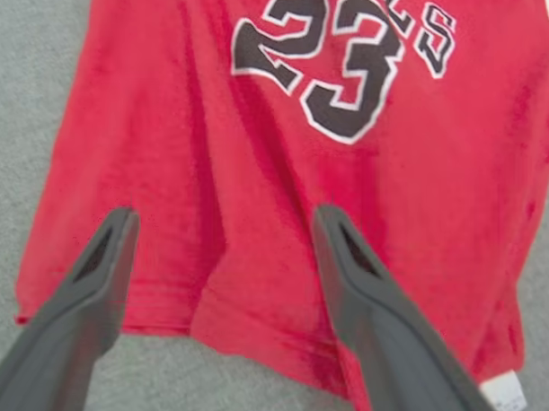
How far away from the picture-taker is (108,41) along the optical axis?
8.05 inches

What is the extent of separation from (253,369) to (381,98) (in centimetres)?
13.2

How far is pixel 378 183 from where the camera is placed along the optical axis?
19.4cm

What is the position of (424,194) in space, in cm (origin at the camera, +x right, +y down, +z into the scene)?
(6.3, -0.5, 19.6)

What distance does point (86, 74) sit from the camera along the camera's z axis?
0.194 meters

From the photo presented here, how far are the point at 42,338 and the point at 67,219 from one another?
112mm

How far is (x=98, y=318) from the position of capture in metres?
0.077

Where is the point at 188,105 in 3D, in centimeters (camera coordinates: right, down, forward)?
(-4.0, -4.7, 20.2)

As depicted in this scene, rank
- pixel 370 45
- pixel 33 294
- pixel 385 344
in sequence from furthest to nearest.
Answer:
1. pixel 370 45
2. pixel 33 294
3. pixel 385 344

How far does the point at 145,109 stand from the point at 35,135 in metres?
0.051

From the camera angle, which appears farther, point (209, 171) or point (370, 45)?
point (370, 45)

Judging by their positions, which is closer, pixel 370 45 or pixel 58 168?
pixel 58 168

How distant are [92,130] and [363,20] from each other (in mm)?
143

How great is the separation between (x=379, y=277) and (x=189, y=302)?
0.353 feet

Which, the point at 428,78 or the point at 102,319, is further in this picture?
the point at 428,78

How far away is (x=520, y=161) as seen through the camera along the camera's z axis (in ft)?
0.728

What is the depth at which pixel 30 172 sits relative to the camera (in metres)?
0.178

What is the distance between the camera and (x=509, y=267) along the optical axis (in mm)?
199

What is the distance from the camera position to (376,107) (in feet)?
0.683

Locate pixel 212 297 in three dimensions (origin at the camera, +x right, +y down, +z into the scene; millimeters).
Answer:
(-24, 35, 168)

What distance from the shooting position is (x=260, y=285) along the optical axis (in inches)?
6.71

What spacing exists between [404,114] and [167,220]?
11.7 cm

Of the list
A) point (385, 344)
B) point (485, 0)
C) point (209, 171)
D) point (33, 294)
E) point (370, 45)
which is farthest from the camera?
point (485, 0)
